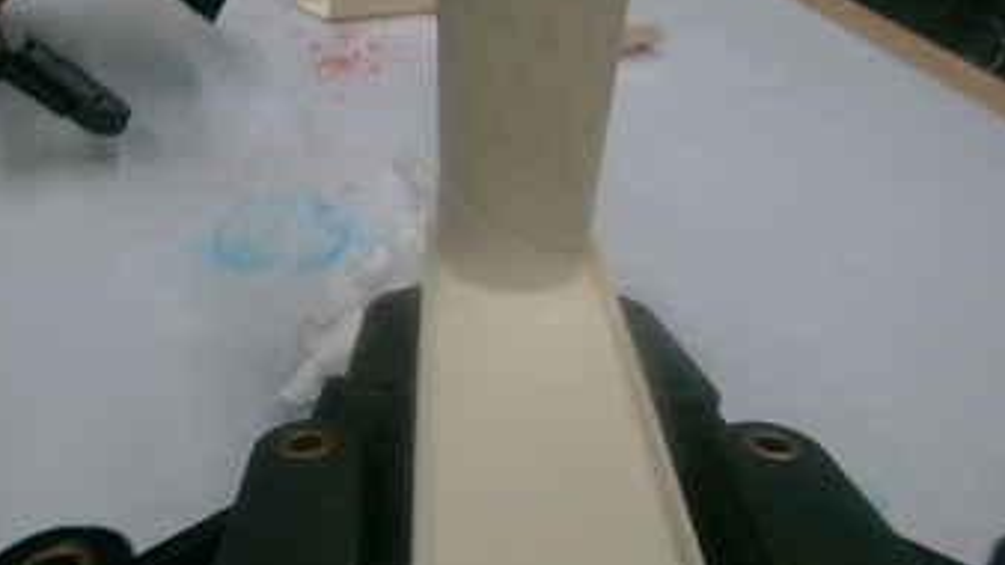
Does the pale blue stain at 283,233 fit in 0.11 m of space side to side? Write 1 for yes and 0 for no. 1
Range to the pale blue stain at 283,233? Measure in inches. 9.4 in
